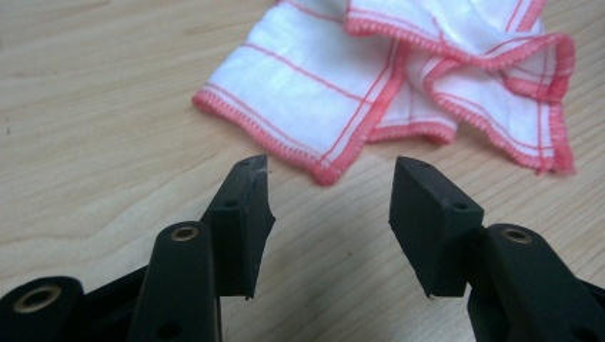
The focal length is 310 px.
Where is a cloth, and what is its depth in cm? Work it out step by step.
Position in the image: (351, 73)
Edges: (199, 92), (565, 92)
Size in pixels = 565 - 199 = 366 px
True size ≈ 17.9 cm
Depth = focal length × true size / size in pixels = 310 × 17.9 / 366 = 15.2 cm
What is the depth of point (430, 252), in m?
0.08
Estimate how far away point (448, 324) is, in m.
0.11
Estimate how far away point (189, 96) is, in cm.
15.8
